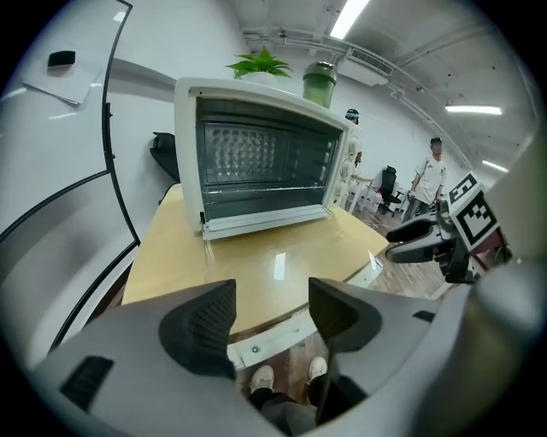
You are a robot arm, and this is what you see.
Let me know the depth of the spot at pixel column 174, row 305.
0.047 meters
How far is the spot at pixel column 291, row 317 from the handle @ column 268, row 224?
0.180 meters
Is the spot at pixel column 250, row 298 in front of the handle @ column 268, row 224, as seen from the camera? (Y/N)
Y
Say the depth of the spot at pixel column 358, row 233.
0.321 meters
